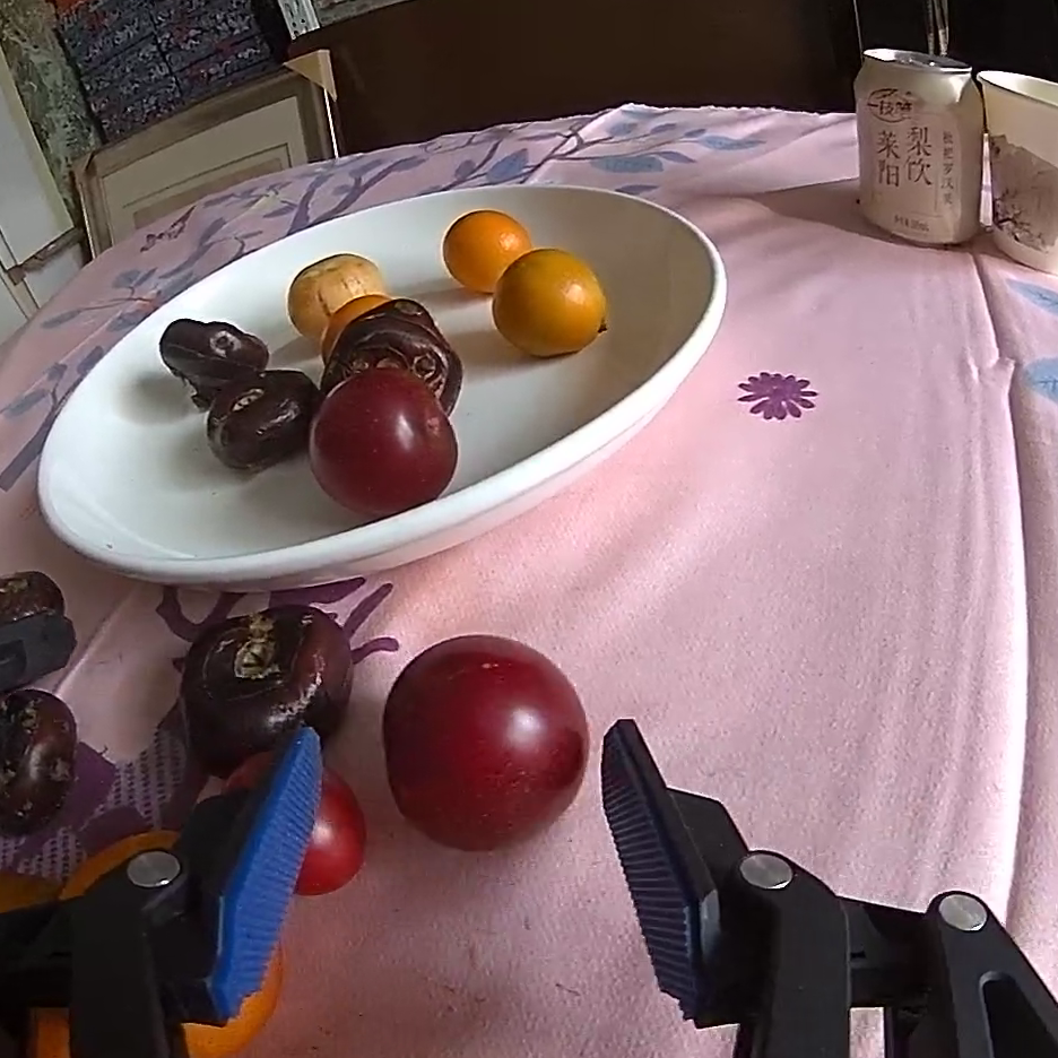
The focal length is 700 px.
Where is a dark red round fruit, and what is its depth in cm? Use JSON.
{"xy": [487, 737], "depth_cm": 11.5}
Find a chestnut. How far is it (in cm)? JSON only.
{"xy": [261, 676], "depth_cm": 15.2}
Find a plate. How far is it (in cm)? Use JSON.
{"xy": [135, 492], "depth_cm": 23.2}
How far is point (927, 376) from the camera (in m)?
0.189
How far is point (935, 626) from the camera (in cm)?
13.4
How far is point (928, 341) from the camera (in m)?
0.200
